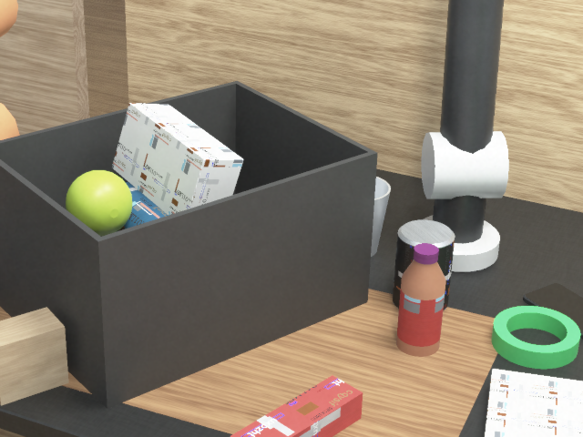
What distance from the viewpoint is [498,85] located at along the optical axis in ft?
5.995

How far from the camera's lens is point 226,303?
1438 millimetres

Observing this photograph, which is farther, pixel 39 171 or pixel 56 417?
pixel 39 171

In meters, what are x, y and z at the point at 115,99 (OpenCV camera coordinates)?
(-0.567, -0.383, 3.860)

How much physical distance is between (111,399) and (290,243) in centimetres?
28.5

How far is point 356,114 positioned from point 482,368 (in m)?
0.606

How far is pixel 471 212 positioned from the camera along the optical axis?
5.462 ft

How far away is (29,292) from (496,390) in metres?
0.577

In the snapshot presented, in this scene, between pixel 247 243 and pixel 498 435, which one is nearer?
pixel 498 435

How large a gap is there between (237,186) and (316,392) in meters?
0.492

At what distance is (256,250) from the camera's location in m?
1.435

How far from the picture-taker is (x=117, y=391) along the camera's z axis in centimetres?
138.2

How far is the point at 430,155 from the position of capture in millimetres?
1646

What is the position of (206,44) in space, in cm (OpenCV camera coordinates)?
(-14.3, -29.3, 201.4)

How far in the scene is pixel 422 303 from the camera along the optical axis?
1.458 metres

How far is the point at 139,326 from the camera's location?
53.72 inches
